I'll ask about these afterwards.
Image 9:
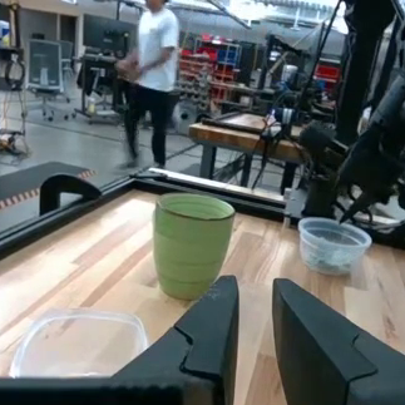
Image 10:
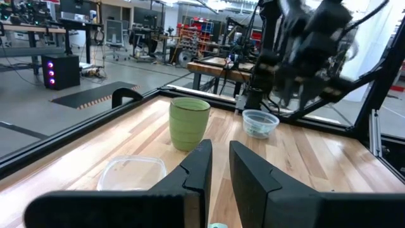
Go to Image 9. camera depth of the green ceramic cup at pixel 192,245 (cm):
45.3
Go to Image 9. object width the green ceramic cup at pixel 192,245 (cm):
8.6
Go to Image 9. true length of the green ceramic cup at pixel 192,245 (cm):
13.0
